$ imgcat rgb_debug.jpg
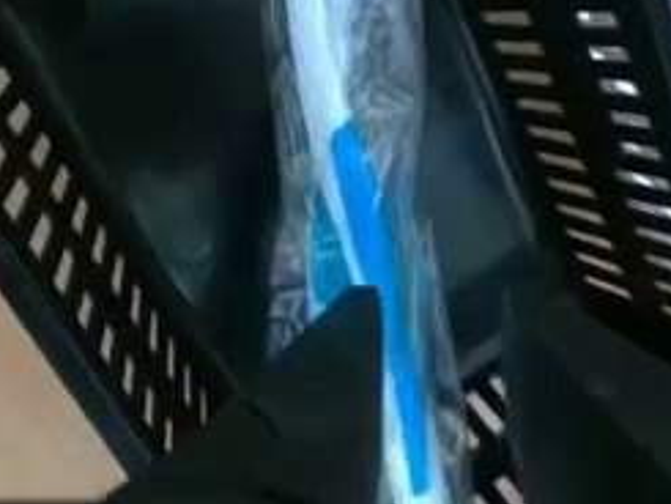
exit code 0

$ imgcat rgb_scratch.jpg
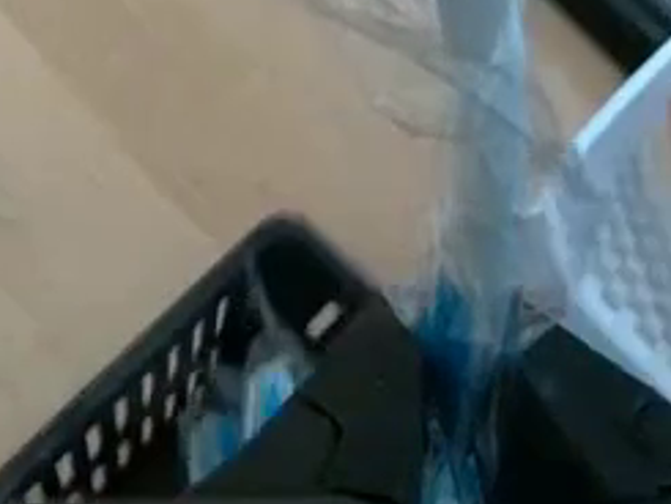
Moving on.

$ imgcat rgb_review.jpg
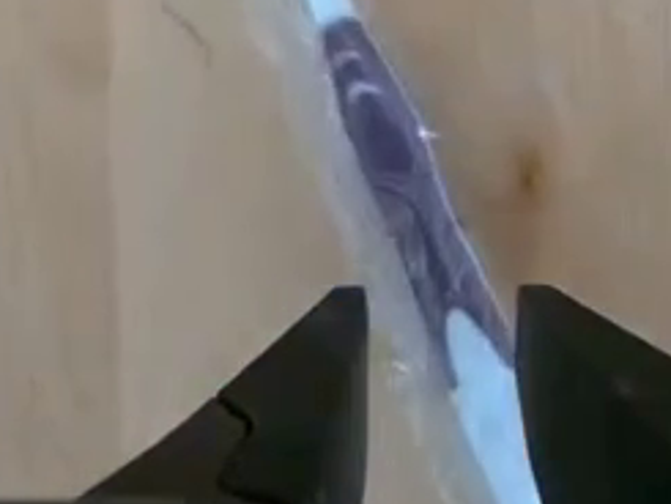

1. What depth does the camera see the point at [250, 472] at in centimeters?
6.3
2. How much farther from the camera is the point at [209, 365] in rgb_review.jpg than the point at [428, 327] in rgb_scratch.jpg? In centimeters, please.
6.2
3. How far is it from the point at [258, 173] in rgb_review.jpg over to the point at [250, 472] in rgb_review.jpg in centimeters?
8.9
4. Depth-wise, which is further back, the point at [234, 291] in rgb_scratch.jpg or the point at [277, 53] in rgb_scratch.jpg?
point at [277, 53] in rgb_scratch.jpg
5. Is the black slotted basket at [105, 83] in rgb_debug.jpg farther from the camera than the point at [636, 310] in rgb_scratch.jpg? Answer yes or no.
No.
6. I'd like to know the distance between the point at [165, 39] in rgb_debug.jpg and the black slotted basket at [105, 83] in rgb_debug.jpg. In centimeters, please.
1.4
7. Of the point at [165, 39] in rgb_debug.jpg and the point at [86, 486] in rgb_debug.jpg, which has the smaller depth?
point at [165, 39] in rgb_debug.jpg
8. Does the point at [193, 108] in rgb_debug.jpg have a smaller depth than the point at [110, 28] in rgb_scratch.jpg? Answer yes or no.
Yes.
